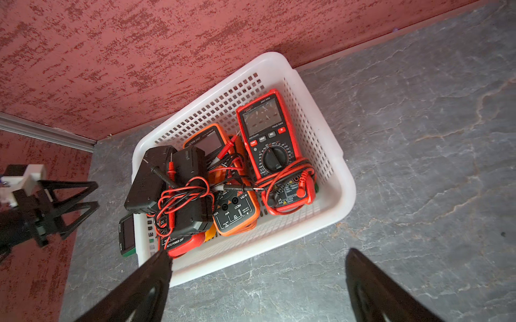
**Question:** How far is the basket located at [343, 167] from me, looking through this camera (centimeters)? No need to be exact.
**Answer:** That's 22 cm.

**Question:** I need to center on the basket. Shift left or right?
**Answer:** right

